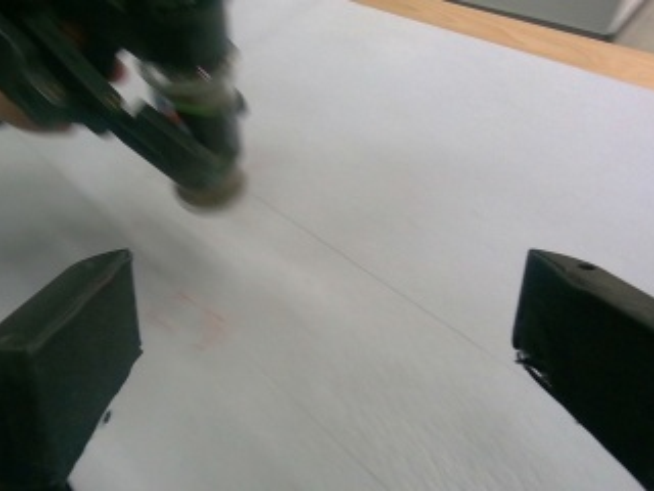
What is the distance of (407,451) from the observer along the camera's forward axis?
0.734ft

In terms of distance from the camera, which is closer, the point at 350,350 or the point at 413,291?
the point at 350,350

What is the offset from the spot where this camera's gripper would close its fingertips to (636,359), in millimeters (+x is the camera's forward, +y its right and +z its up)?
(-41, 49, -11)

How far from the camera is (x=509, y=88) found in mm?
407

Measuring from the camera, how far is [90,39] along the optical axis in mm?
205

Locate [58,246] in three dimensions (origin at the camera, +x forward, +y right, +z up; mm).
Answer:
(312, -200, -1)

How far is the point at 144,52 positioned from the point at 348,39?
1.178ft

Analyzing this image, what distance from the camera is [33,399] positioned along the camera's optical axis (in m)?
0.057

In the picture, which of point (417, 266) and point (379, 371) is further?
point (417, 266)

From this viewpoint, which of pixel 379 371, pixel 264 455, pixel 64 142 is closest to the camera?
pixel 264 455

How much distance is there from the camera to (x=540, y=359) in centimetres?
9.0

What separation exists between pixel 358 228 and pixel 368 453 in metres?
0.146

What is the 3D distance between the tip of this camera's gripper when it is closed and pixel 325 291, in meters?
0.172

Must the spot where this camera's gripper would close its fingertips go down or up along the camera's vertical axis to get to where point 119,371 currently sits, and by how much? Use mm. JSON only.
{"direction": "down", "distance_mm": 17}

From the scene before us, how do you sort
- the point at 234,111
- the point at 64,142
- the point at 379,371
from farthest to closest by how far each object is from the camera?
the point at 64,142
the point at 379,371
the point at 234,111

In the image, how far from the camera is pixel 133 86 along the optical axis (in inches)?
16.16

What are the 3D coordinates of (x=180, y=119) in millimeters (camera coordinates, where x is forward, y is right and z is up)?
(184, -63, 54)

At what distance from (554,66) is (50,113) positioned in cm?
42.6

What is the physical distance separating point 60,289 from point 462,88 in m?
0.406

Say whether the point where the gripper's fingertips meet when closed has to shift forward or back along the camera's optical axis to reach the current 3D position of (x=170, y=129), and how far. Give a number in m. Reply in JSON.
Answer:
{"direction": "forward", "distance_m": 0.071}

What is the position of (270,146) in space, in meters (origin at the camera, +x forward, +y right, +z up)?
(0.373, -0.048, 0.084)

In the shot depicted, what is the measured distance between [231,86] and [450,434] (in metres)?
0.196

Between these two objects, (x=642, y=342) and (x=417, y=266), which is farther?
(x=417, y=266)

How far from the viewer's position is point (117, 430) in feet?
0.759

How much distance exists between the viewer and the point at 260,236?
12.30 inches

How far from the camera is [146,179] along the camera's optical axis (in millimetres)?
354

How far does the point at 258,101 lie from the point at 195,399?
281 millimetres
